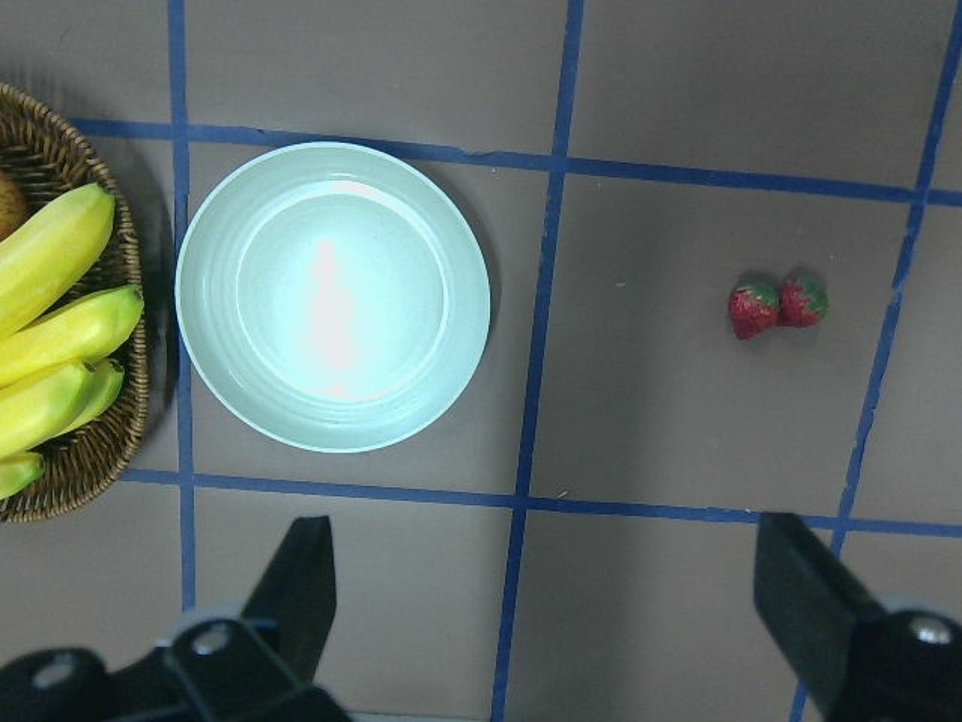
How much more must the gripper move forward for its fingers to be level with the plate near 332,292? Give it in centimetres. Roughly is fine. Something like 31 cm.
